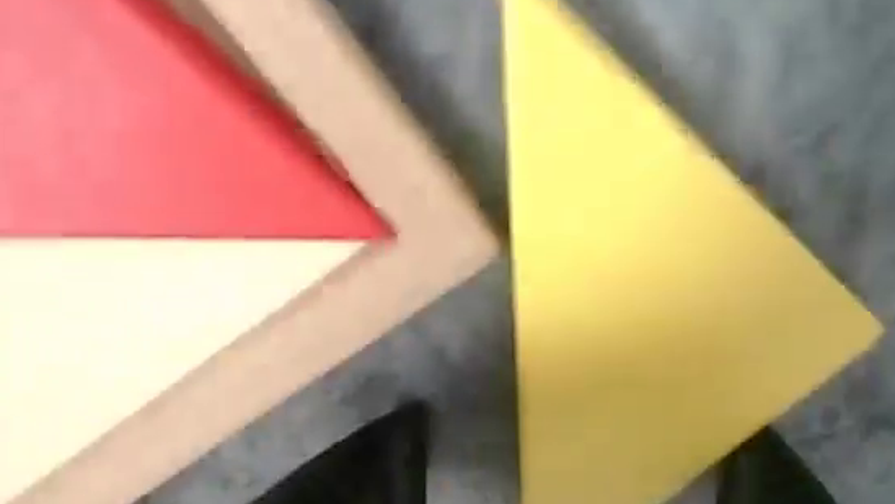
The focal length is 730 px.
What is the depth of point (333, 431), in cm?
11.6
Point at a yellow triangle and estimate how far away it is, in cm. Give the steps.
Pixel: (675, 318)
Edge pixels: (514, 280), (824, 269)
Size in pixels = sqrt((824 - 514)^2 + (280 - 269)^2) = 310 px
Real size ≈ 3.9 cm
Depth = focal length * real size / size in pixels = 730 * 3.9 / 310 = 9.2 cm
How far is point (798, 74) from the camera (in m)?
0.090
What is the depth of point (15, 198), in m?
0.087
